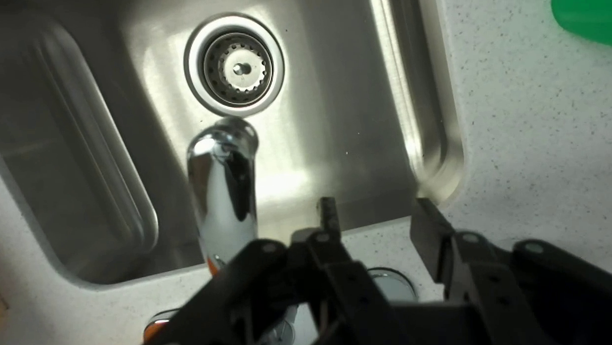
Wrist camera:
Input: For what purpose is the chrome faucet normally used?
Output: Dispensing water
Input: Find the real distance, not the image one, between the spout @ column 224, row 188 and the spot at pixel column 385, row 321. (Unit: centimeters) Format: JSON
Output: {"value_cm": 8.6}
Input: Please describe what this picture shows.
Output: The picture shows a view from above of a stainless steel sink with a drain and a chrome faucet, set in a pale speckled countertop, with dark gripper fingers at the lower edge and part of a green object in the upper right corner.
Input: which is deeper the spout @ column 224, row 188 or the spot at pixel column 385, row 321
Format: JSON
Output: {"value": "spout @ column 224, row 188"}
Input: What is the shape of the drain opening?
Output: The drain opening is round.
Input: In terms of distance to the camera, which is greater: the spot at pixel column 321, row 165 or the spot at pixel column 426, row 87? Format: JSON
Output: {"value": "spot at pixel column 321, row 165"}
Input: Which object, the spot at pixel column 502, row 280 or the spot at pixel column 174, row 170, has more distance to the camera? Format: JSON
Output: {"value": "spot at pixel column 174, row 170"}
